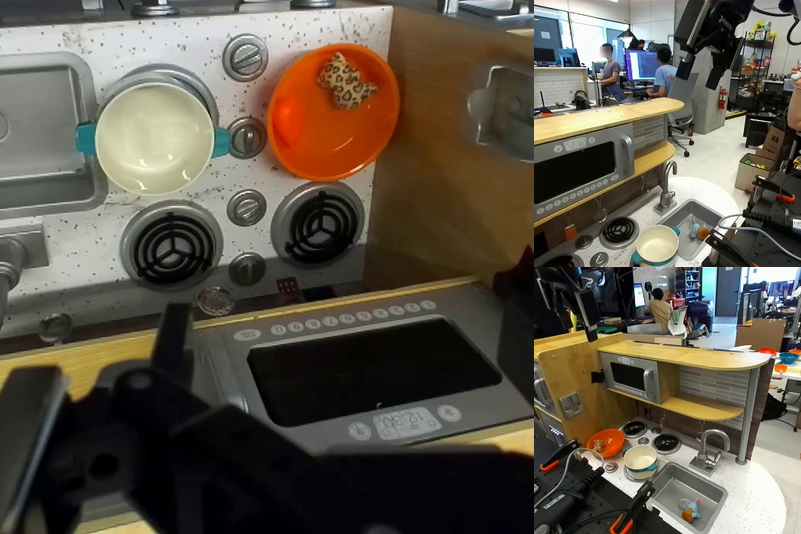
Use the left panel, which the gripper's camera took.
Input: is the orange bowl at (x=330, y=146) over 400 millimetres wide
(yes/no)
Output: no
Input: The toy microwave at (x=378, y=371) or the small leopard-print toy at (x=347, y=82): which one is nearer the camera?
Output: the toy microwave
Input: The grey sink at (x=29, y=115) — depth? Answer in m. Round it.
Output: 0.68 metres
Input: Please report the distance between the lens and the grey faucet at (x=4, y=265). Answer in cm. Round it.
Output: 65 centimetres
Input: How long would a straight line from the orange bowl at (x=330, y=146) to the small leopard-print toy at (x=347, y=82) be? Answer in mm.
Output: 80 millimetres
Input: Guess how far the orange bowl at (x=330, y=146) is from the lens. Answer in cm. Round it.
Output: 71 centimetres
